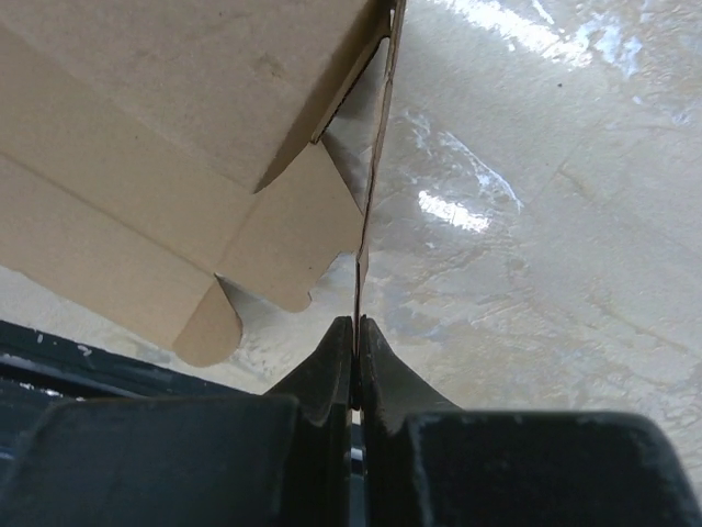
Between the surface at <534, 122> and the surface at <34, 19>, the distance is 0.165 m.
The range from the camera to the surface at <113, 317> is 0.223 m.
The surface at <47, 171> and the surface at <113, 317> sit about 0.077 m from each other.
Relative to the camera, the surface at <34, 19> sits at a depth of 0.082 m.
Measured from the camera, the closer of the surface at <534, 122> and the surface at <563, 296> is the surface at <534, 122>.
